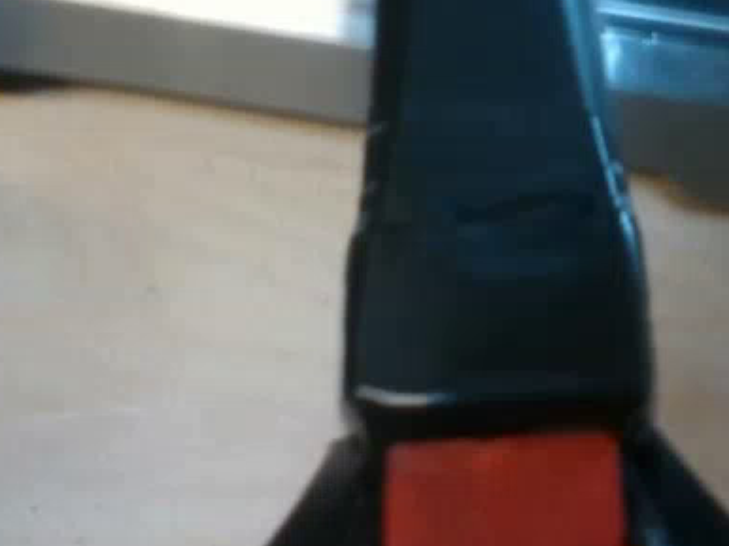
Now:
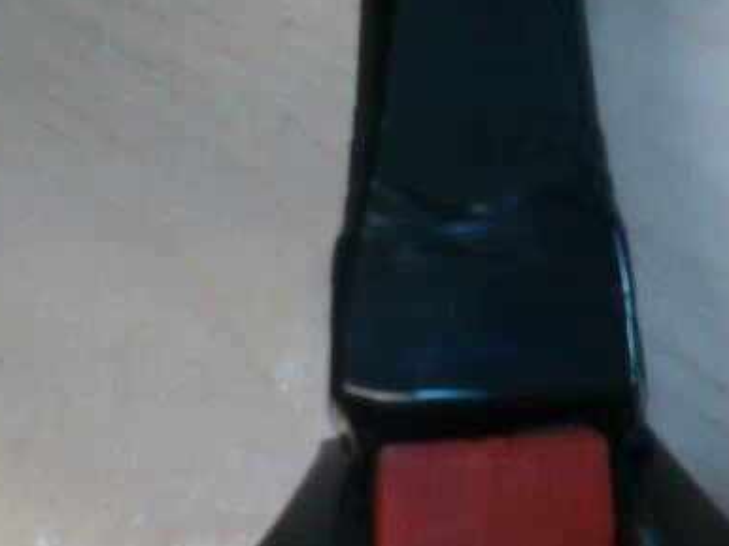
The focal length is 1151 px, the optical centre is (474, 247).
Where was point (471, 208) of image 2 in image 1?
moved
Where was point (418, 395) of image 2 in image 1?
moved
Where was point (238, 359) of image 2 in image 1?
out of view
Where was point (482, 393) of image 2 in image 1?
moved
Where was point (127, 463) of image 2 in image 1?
out of view
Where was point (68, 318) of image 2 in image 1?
out of view
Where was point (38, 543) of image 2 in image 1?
out of view
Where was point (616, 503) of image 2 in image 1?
on the gripper
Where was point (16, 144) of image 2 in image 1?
out of view
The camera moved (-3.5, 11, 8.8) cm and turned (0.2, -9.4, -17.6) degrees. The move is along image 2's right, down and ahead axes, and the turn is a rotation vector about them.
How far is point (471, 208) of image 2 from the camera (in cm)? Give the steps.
In image 1: it moved, so can't triangulate
Estimated depth ≈ 9.4 cm
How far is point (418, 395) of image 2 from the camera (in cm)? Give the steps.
In image 1: it moved, so can't triangulate
Estimated depth ≈ 8.9 cm
